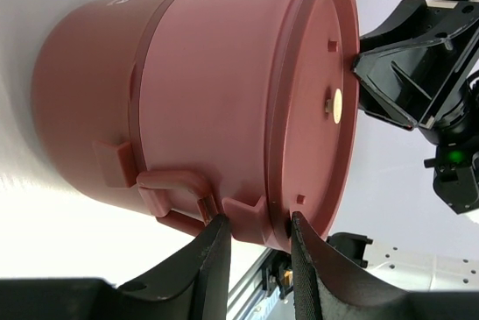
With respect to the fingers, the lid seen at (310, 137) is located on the right.
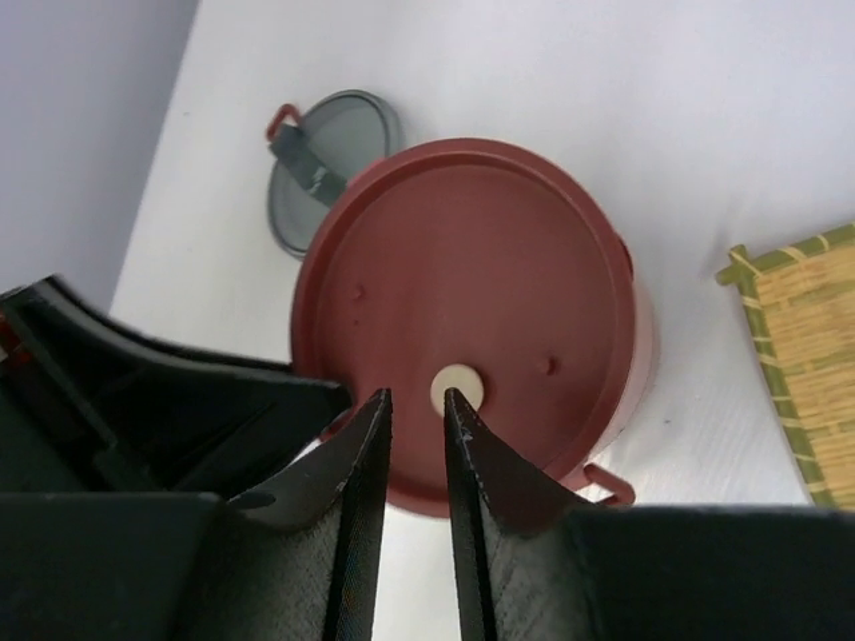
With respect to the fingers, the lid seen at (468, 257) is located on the right.
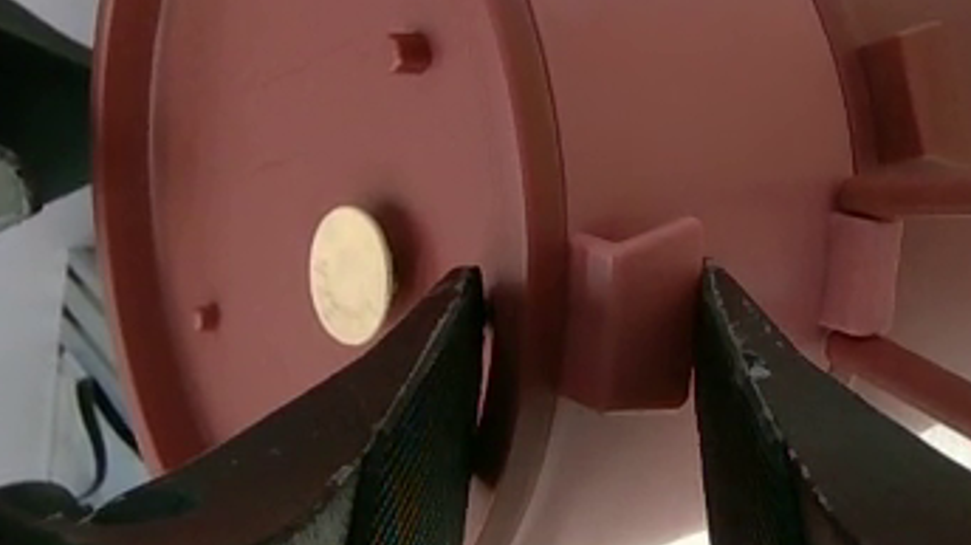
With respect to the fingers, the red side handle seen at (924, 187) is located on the right.
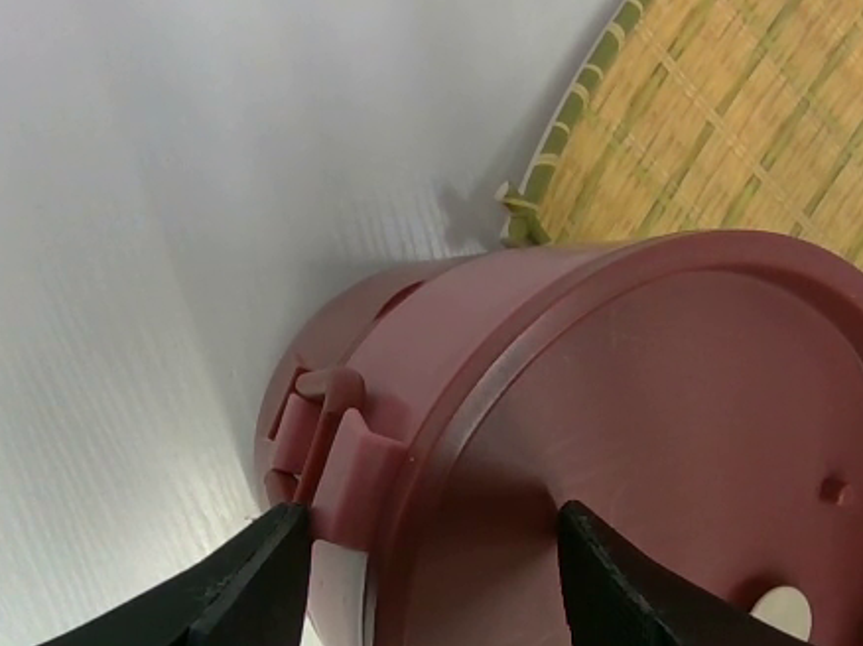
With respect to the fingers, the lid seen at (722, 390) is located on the right.
